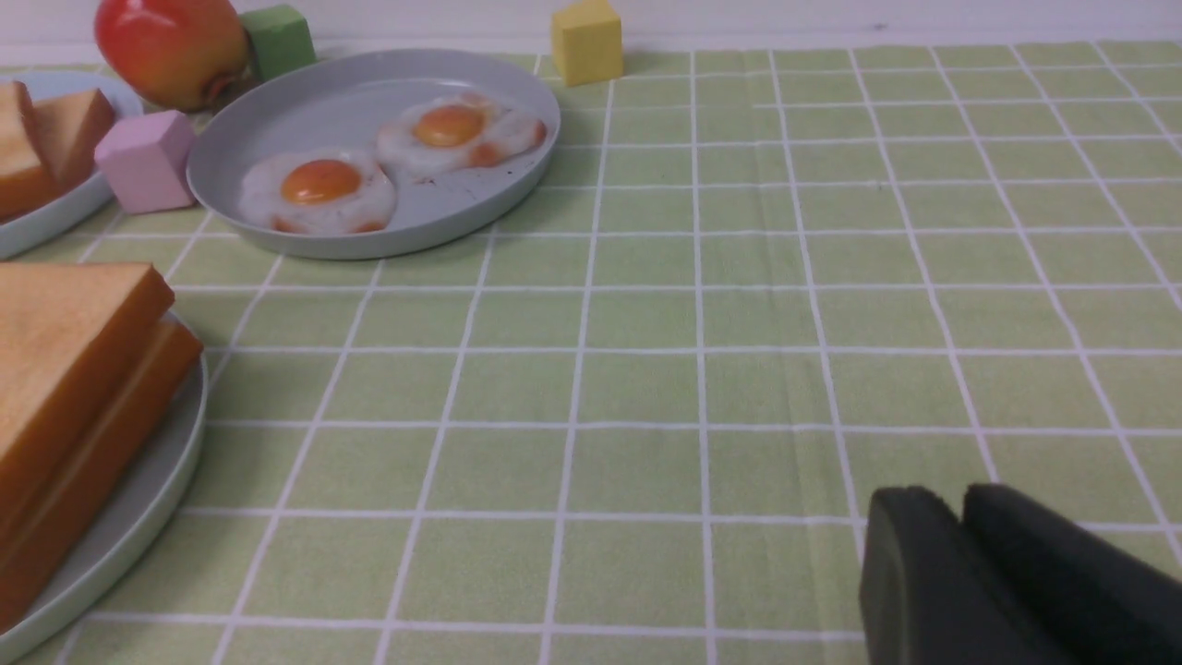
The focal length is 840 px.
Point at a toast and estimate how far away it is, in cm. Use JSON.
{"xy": [71, 500], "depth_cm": 26.7}
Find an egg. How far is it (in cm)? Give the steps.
Position in the image: (318, 192)
Opposite edges: (241, 191), (396, 191)
Span in pixels = 396 - 241 = 155 px
True span ≈ 7.8 cm
Depth = focal length × true span / span in pixels = 840 × 7.8 / 155 = 42.3 cm
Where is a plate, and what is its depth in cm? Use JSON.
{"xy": [326, 104], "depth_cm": 48.7}
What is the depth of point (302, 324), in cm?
35.4
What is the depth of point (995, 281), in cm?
35.0
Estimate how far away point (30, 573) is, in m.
0.255
